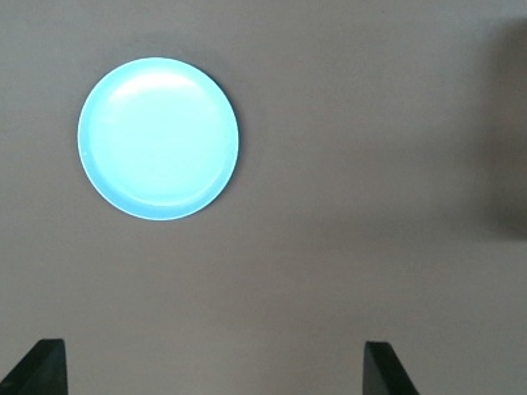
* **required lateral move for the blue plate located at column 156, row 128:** Left.
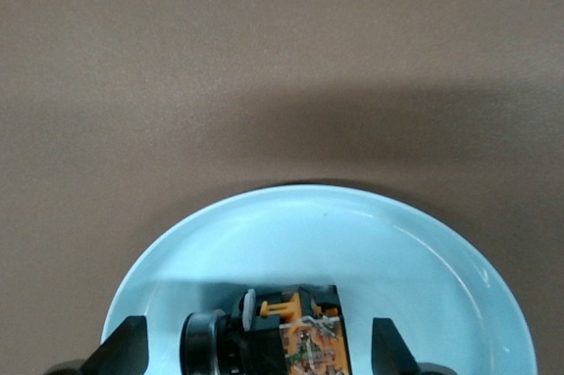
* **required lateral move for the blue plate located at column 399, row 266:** Right.
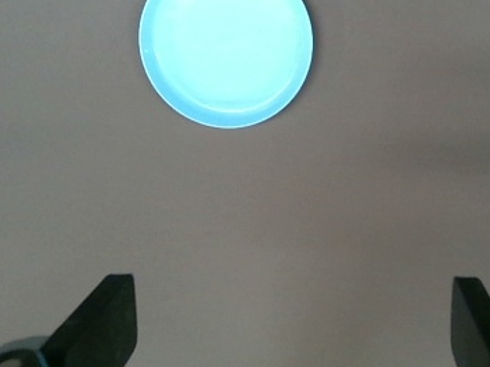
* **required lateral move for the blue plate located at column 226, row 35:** Left.
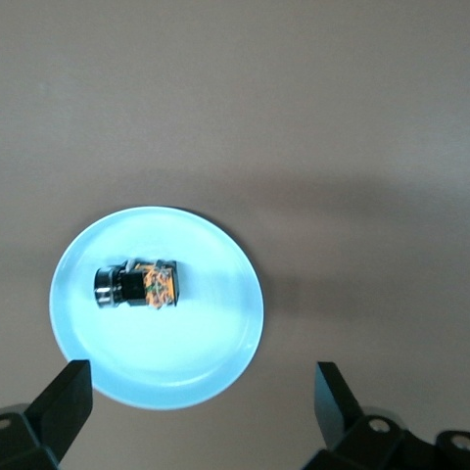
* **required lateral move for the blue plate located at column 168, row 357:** Left.
